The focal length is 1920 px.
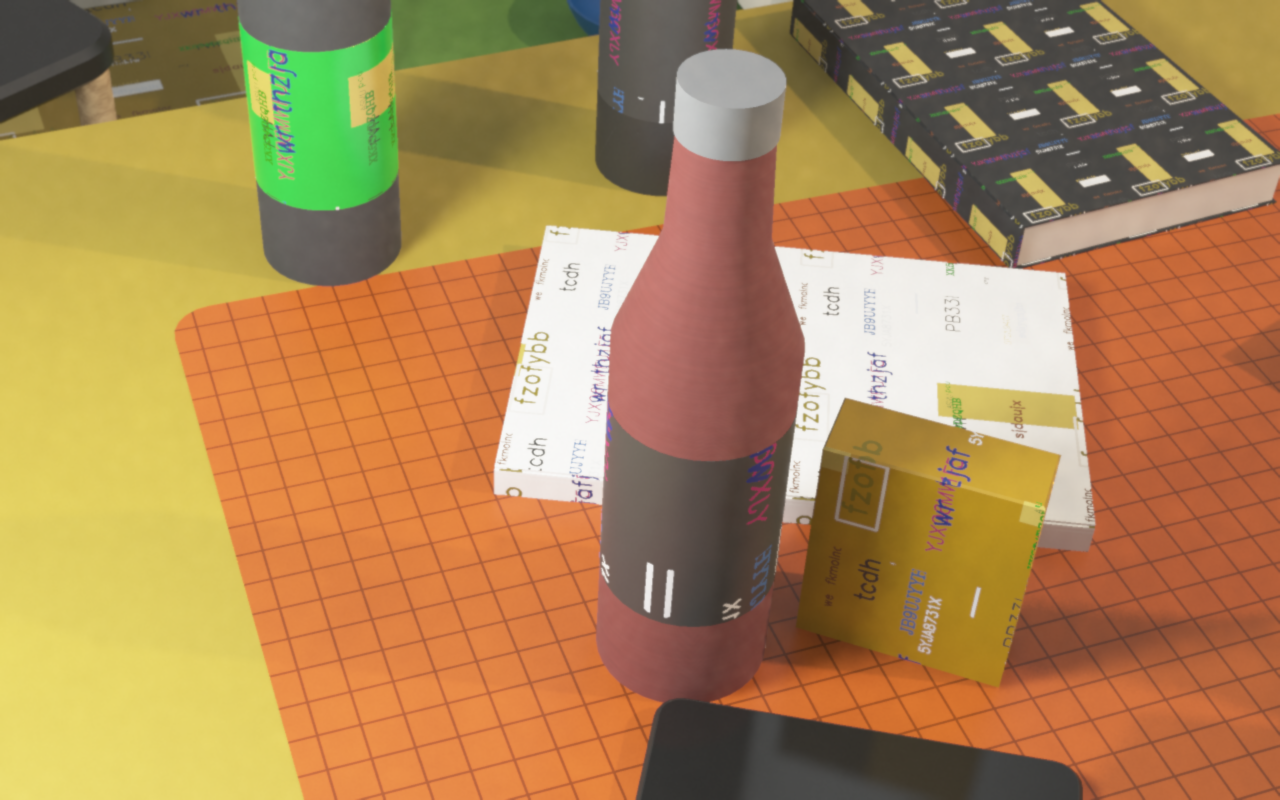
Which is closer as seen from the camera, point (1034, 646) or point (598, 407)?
point (1034, 646)

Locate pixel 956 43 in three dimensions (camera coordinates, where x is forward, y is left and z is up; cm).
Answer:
(94.3, -15.6, 17.5)

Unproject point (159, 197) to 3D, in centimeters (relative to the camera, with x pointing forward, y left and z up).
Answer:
(85.9, 21.5, 9.1)

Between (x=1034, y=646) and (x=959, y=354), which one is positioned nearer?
(x=1034, y=646)

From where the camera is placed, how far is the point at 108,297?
0.81 metres

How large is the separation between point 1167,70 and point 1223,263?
0.408 feet

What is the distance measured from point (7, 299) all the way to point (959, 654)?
0.42 metres

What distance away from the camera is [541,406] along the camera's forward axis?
2.446 ft

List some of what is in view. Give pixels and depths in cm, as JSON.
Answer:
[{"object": "bottle", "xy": [702, 403], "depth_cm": 56.4}]

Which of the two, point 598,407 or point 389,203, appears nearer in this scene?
point 598,407

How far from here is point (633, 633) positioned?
2.099ft

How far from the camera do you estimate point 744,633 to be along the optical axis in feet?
2.10

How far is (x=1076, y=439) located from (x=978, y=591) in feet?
0.42

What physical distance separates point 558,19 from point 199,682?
1321 mm

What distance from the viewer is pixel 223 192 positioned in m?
0.86

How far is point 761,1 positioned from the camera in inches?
75.35

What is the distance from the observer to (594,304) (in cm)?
79.4

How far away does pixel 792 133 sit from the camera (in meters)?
0.92
